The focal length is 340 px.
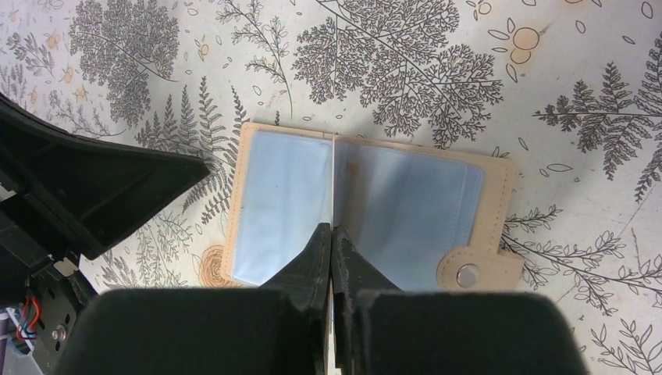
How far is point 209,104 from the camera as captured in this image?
0.239 meters

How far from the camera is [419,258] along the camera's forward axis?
0.169m

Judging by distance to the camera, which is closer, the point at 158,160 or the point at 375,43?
the point at 375,43

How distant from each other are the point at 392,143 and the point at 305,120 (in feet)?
0.186

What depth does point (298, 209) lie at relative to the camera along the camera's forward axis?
0.648 feet

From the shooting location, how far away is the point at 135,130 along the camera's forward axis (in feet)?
0.910

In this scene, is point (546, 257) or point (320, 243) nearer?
point (320, 243)

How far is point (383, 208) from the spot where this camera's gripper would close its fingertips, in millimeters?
38

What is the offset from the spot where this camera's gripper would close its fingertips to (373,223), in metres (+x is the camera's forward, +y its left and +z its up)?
(0.028, -0.021, 0.001)

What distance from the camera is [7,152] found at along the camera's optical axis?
0.527ft

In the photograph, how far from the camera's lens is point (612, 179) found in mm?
140

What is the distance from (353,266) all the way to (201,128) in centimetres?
19.2

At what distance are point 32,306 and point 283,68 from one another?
36.0 cm

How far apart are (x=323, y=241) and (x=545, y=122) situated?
11.4cm

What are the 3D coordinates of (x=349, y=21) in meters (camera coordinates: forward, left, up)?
(0.190, -0.009, 0.096)

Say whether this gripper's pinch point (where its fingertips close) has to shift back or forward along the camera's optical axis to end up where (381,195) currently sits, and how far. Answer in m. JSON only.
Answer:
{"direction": "forward", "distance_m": 0.027}

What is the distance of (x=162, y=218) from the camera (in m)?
0.265

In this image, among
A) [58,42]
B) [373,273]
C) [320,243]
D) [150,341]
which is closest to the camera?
[150,341]

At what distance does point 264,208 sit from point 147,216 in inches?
2.90

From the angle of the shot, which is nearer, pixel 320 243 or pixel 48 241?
pixel 320 243

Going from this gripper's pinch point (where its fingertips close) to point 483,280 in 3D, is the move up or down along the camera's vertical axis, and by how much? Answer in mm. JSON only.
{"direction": "down", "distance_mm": 24}

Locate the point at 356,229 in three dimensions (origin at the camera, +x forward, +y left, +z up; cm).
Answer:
(18.1, -1.2, -2.0)

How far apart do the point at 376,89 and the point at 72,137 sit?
0.175 m

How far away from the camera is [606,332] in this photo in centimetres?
14.2

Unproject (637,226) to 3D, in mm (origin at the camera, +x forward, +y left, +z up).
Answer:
(137, -124, -14)

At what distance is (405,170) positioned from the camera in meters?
0.171

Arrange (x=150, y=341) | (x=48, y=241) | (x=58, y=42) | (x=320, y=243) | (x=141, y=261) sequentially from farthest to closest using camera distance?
(x=58, y=42) → (x=141, y=261) → (x=48, y=241) → (x=320, y=243) → (x=150, y=341)
